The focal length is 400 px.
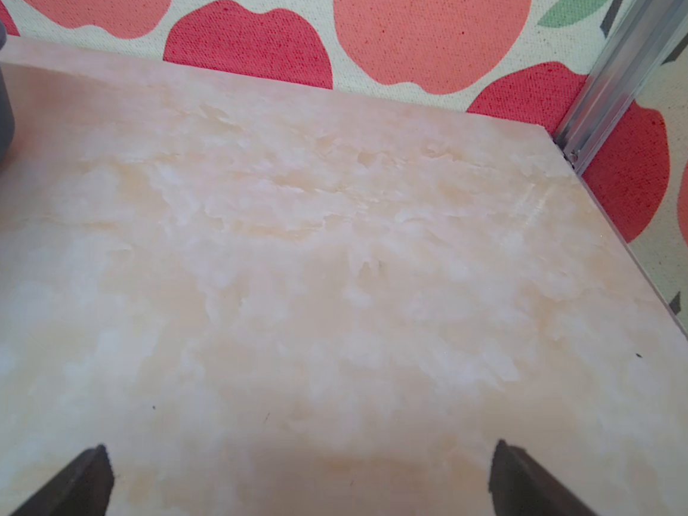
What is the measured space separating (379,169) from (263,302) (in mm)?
165

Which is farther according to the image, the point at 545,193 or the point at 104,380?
the point at 545,193

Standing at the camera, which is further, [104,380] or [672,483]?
[672,483]

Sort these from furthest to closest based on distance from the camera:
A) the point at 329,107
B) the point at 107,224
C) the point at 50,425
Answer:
the point at 329,107
the point at 107,224
the point at 50,425

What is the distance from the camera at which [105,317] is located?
0.18 metres

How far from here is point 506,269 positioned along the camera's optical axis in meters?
0.29

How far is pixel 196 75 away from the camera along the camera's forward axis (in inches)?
14.51

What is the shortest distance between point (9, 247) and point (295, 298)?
15.8 centimetres

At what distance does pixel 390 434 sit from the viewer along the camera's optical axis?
18.8cm

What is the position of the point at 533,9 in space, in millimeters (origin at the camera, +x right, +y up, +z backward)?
(173, 216, -395)

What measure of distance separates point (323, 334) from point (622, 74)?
392 millimetres

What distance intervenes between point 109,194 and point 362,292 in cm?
16.9

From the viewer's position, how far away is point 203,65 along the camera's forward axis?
1.364 feet

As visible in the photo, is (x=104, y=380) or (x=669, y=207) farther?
(x=669, y=207)

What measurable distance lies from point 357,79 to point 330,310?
293mm

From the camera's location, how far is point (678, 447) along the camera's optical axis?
228 mm

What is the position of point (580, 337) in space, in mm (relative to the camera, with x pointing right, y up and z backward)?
(140, -44, -263)

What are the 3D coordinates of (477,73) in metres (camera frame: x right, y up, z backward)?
(0.133, 0.176, -0.426)

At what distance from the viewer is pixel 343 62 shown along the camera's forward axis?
42.0 cm

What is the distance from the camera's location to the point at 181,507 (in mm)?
146

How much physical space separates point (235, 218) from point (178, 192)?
0.145 feet

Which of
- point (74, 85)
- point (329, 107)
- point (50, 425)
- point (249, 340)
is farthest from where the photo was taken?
point (329, 107)

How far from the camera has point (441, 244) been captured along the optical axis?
11.33 inches
